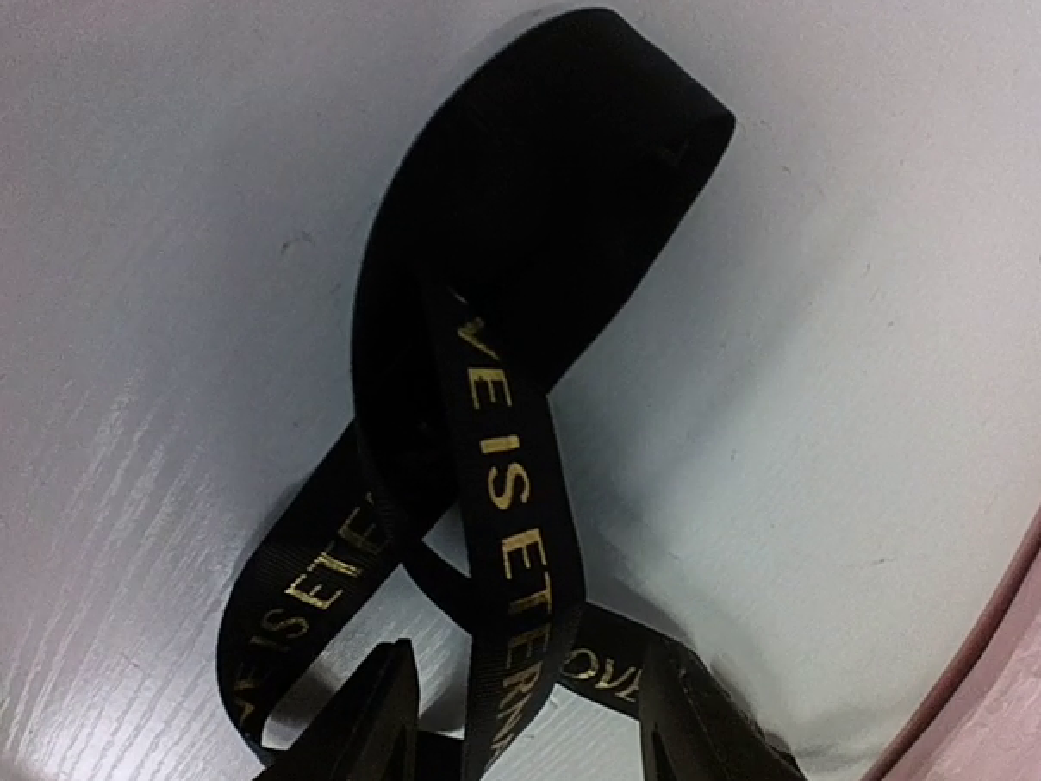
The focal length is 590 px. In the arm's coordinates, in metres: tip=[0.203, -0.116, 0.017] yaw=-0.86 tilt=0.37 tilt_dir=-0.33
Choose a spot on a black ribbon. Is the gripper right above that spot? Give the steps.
Black ribbon: pixel (542, 190)
Spot straight below the gripper: (538, 665)
Gap right in the image ≈ 0.006 m
Gap up in the image ≈ 0.078 m
Image right, in the arm's axes = (cos(yaw), sin(yaw)) = (cos(-0.86), sin(-0.86)) = (0.652, -0.758)
Image up, in the arm's axes = (-sin(yaw), cos(yaw)) = (0.758, 0.652)
Move = gap right × image right + gap up × image up = 0.006 × (0.652, -0.758) + 0.078 × (0.758, 0.652) = (0.063, 0.046) m
New position = tip + move = (0.203, -0.116) + (0.063, 0.046) = (0.266, -0.070) m
Distance to move = √(0.063² + 0.046²) = 0.078 m
Lined up (within 0.02 m)? 0.078 ≥ 0.02, so no
